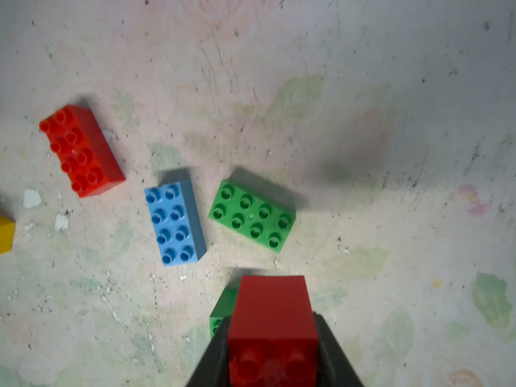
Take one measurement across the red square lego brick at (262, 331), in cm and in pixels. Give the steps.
Actual size ≈ 3.0 cm
Endpoints: (229, 331), (316, 331)
Apparent size = 316 - 229 = 87 px
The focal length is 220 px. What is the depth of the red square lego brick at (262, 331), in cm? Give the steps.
Depth = focal length × actual size / apparent size = 220 × 3.0 / 87 = 7.6 cm
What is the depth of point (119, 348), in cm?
22.8
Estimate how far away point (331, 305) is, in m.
0.197
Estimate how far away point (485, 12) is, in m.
0.155
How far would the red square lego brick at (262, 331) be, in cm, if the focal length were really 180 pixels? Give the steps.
Depth = focal length × actual size / apparent size = 180 × 3.0 / 87 = 6.2 cm
